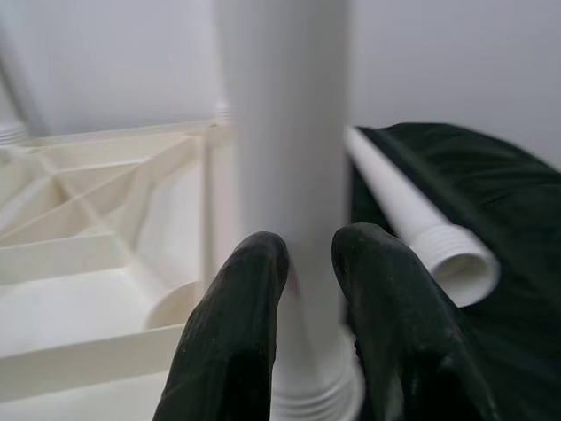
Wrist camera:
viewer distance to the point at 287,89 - 8.6 cm
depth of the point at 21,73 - 54.3 cm
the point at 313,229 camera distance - 10.2 cm
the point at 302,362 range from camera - 11.1 cm
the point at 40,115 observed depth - 56.8 cm
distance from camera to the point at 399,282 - 6.5 cm
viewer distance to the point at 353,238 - 8.5 cm
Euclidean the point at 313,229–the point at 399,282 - 4.0 cm
